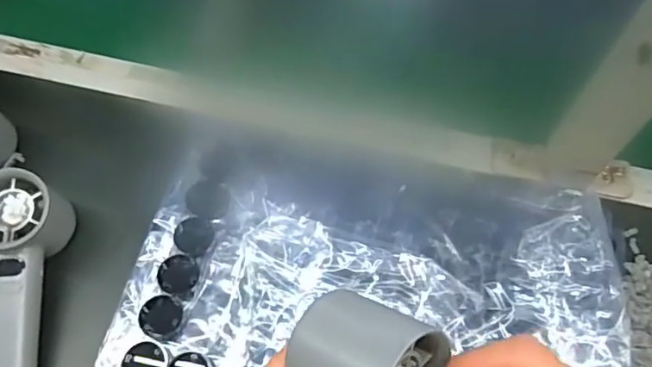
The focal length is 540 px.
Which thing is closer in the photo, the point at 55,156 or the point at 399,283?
the point at 399,283

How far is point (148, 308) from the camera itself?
0.375 metres

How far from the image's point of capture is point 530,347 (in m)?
0.228

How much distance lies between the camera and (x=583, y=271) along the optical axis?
39.8cm

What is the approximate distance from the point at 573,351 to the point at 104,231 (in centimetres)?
38.4

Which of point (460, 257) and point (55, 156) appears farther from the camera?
point (55, 156)

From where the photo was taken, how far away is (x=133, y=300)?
390 mm

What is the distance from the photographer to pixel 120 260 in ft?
1.519

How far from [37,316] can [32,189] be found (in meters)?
0.091

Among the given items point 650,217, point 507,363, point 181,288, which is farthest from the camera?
point 650,217

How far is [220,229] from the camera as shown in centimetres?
41.2

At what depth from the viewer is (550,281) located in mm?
397

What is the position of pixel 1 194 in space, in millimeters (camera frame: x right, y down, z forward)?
(-231, 8, 383)

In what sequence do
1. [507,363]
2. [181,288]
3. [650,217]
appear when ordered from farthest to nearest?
[650,217] > [181,288] > [507,363]

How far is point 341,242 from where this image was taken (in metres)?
0.415

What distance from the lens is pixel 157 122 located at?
0.621 metres

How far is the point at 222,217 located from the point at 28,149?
0.192 meters

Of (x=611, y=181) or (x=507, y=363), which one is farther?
(x=611, y=181)

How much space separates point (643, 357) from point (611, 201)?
139 mm

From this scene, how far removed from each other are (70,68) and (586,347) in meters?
0.492

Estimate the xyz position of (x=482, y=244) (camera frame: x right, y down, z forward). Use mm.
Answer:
(123, 48, 423)

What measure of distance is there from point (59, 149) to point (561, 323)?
442 millimetres

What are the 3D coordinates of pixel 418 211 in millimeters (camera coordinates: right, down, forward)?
(76, 23, 441)
